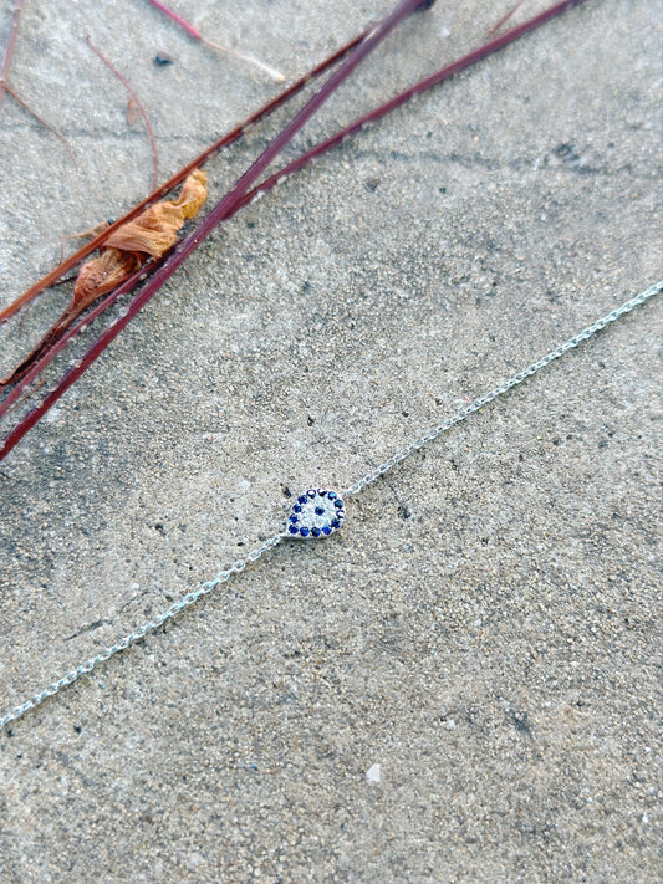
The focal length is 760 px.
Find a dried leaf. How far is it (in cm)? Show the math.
Position in the image: (141, 239)
Edge pixels: (74, 297), (205, 183)
Apparent span = √((205 - 74)² + (297 - 183)²) = 174 px
True span ≈ 2.5 cm
Distance from the camera = focal length · true span / apparent span = 760 · 2.5 / 174 = 10.9 cm
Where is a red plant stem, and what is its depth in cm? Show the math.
Position in the image: (139, 108)
Edge pixels: (87, 36), (156, 188)
Apparent span = √((156 - 87)² + (188 - 36)²) = 167 px
True span ≈ 2.6 cm
Distance from the camera = focal length · true span / apparent span = 760 · 2.6 / 167 = 11.8 cm
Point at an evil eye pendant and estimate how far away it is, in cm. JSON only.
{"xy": [316, 514], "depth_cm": 10.1}
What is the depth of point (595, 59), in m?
0.126
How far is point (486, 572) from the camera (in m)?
0.102
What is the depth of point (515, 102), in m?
0.123
